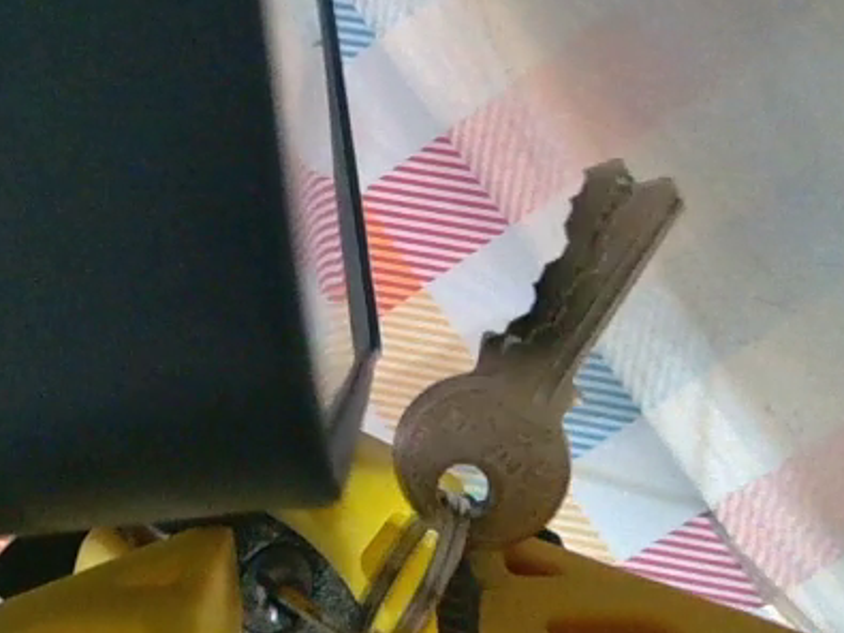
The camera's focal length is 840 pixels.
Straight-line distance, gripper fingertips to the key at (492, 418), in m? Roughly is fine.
0.03

